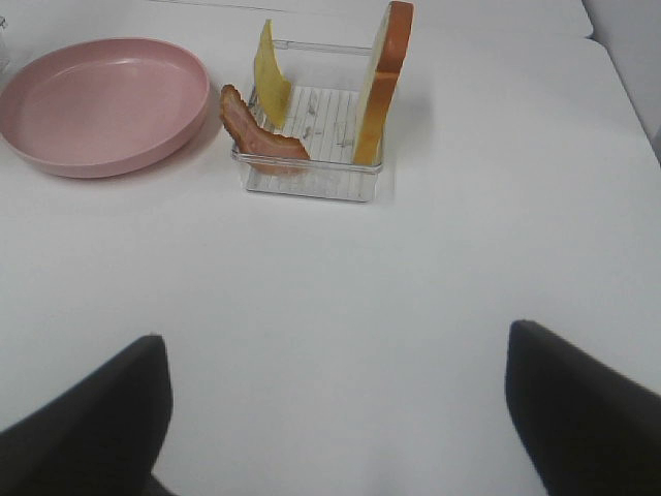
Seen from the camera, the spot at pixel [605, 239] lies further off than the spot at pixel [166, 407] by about 13.5 inches.
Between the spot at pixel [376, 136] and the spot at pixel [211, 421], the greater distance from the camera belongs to the spot at pixel [376, 136].
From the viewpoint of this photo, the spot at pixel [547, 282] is 16.8 inches away.
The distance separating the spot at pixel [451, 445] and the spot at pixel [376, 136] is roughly 10.4 inches.
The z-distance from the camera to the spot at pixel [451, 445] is 13.4 inches.
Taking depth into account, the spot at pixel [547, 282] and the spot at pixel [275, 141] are 10.6 inches apart.
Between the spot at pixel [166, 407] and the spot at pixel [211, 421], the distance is 9.8 inches.
